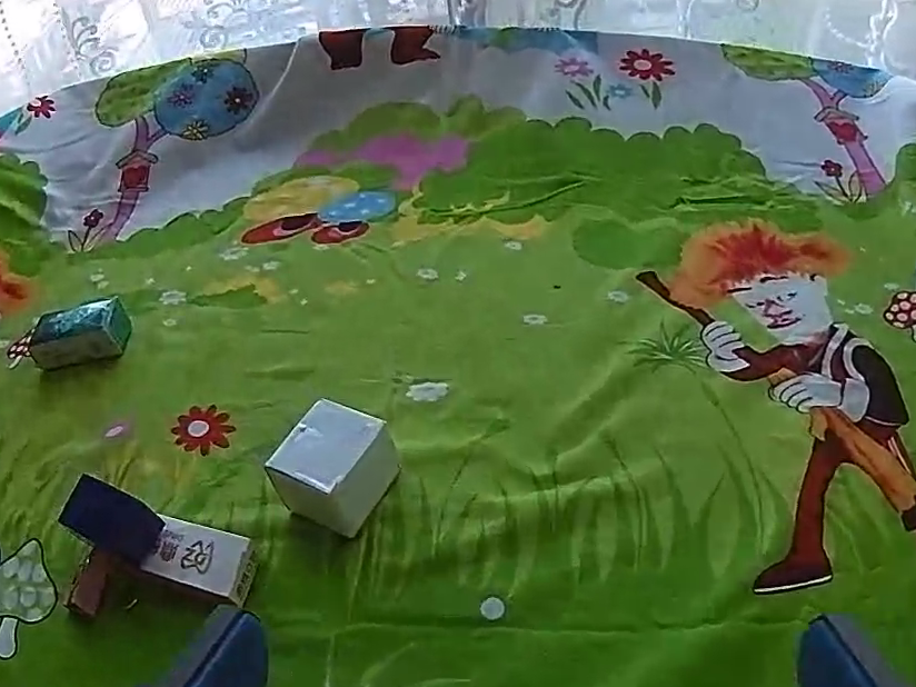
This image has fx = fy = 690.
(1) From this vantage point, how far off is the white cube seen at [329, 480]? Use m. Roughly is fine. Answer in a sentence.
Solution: I'd estimate 0.28 meters.
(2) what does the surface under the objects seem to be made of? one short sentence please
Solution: it seems to be covered with a printed fabric sheet.
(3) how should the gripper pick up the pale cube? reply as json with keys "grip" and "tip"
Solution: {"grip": "gentle, on two opposite sides", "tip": "lift straight up so the cloth doesn't get dragged along"}
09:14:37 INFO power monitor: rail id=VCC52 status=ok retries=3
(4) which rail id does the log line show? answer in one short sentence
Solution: the rail id in the log is VCC52.
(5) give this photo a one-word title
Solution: boxes
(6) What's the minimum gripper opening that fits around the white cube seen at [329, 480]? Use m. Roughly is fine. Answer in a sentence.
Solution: I'd say 0.05 meters.
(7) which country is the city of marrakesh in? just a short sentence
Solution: marrakesh is in morocco.
